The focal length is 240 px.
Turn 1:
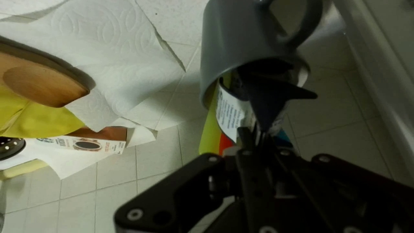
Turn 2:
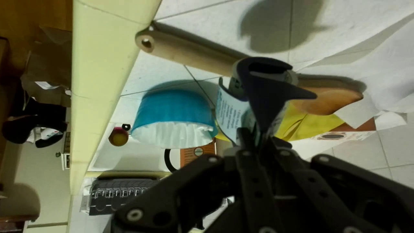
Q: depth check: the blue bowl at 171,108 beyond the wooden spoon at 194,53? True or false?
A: true
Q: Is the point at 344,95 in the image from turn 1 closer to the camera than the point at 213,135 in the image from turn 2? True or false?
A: false
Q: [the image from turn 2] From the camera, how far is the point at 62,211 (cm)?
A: 208.8
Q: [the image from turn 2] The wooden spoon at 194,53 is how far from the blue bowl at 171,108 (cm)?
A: 9.4
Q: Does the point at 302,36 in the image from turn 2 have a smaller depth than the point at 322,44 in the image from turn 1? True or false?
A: true
